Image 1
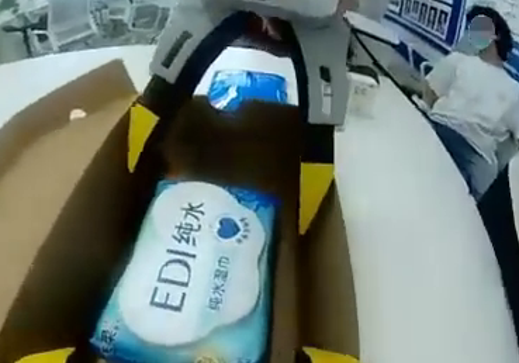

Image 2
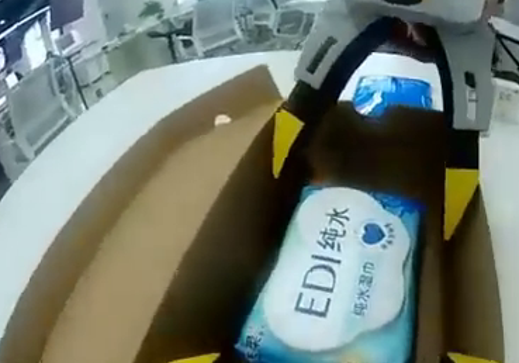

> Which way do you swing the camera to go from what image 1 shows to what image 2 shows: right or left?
left
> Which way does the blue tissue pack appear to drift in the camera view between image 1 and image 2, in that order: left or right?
right
